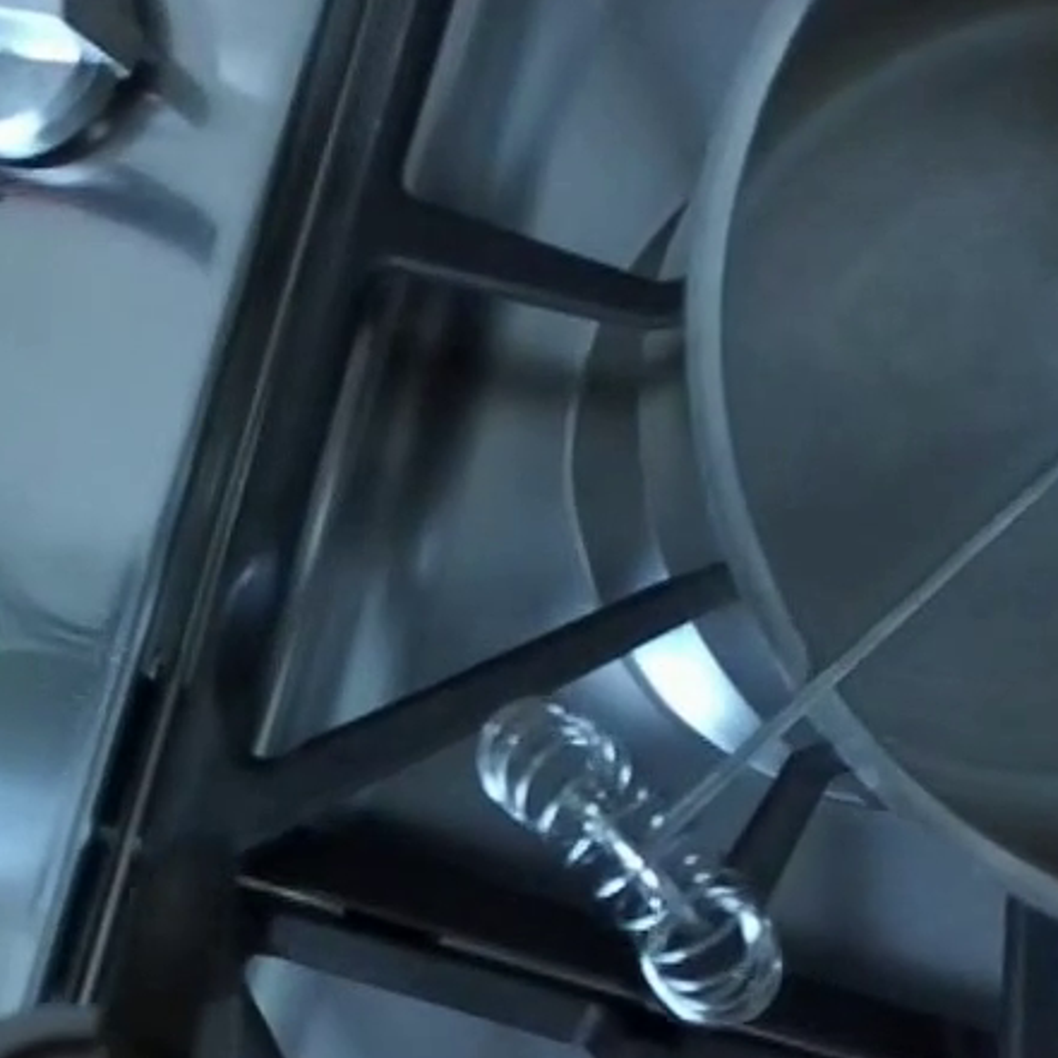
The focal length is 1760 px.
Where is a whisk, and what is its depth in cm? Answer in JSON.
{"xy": [557, 771], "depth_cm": 22.8}
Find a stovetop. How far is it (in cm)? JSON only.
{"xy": [205, 394], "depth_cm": 35.5}
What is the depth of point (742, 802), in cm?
37.7
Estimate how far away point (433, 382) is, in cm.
39.9
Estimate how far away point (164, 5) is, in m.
0.359
